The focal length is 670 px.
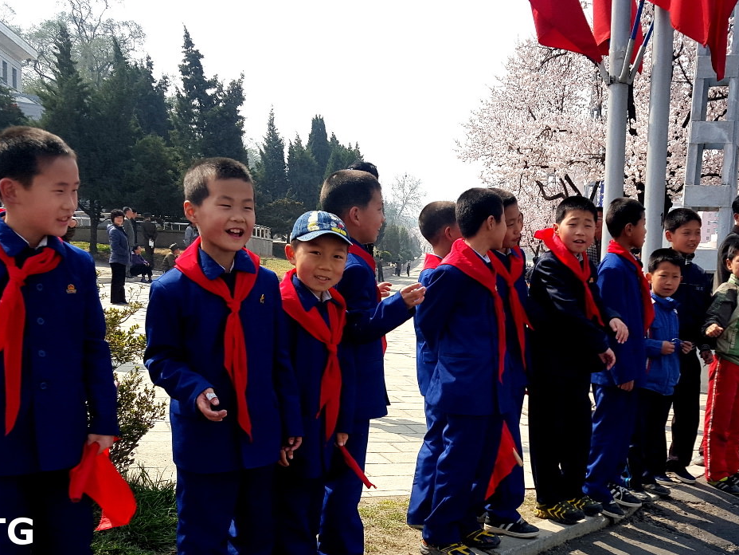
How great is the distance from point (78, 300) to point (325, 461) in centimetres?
122

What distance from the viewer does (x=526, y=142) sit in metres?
19.7

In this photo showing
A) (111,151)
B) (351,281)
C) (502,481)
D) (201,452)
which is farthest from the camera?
(111,151)

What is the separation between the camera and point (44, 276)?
2.24 meters

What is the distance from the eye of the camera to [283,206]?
4196 cm

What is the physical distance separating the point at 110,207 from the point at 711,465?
28039mm

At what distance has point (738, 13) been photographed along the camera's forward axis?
8752 millimetres

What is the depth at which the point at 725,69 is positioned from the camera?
28.2 feet

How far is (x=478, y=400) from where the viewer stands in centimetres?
331

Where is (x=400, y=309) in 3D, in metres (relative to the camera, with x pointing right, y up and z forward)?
(0.13, -0.14, 2.86)

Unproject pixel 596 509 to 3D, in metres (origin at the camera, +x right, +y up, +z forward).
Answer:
(1.36, -1.39, 4.03)

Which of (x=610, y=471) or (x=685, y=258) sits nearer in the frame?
(x=610, y=471)

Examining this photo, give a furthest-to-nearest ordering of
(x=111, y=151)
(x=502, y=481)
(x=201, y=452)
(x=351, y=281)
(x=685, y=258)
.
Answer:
(x=111, y=151)
(x=685, y=258)
(x=502, y=481)
(x=351, y=281)
(x=201, y=452)

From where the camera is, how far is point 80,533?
228 centimetres

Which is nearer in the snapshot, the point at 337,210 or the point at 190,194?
the point at 190,194

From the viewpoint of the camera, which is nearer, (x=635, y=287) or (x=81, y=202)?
(x=635, y=287)

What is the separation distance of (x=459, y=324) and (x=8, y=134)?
2.14m

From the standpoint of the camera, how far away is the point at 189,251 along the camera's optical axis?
8.50 ft

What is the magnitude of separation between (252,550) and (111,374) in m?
0.90

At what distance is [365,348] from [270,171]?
46.7 meters

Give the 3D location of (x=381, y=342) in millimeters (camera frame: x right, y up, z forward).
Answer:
(59, -312, 3231)

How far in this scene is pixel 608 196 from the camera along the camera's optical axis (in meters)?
6.22

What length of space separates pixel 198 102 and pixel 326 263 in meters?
37.6
